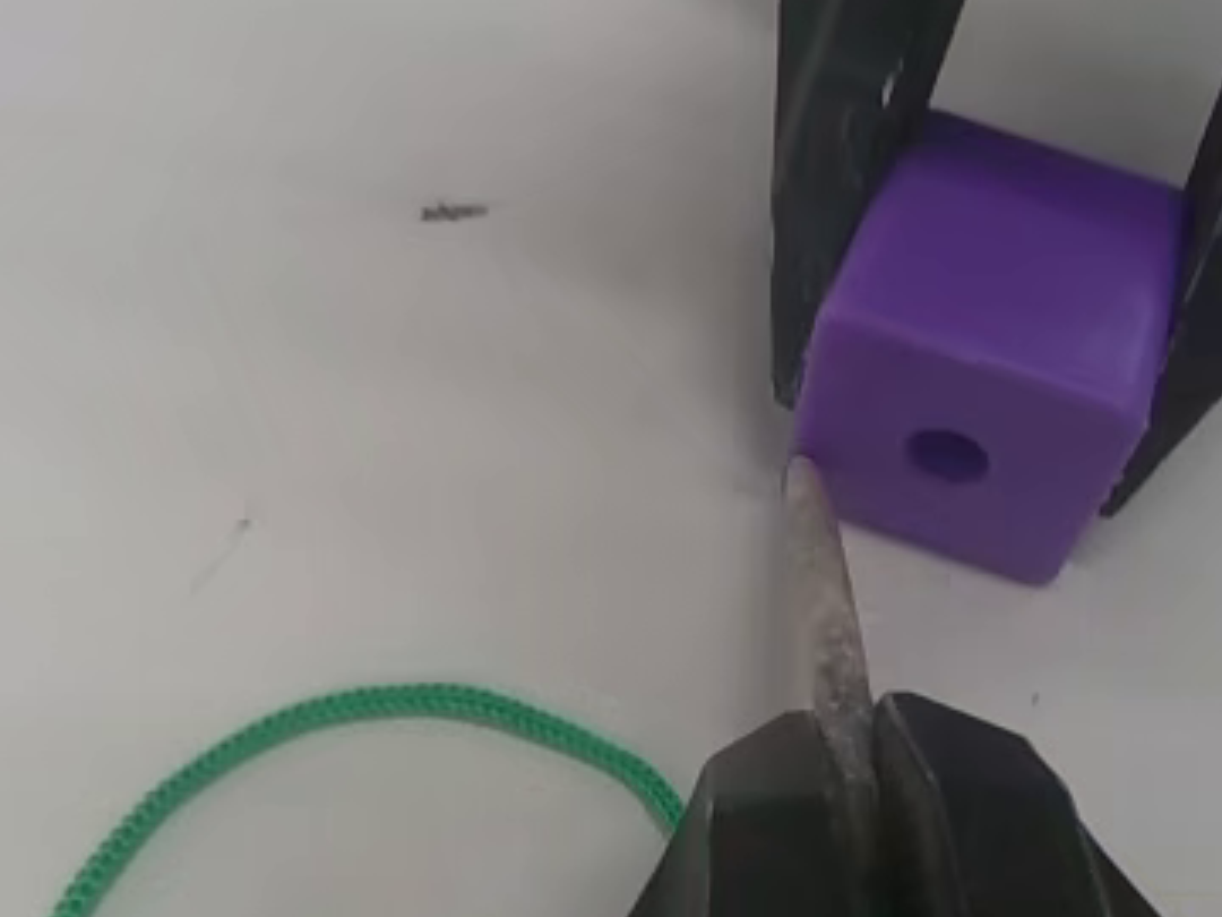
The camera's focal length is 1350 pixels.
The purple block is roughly 3.0 centimeters across.
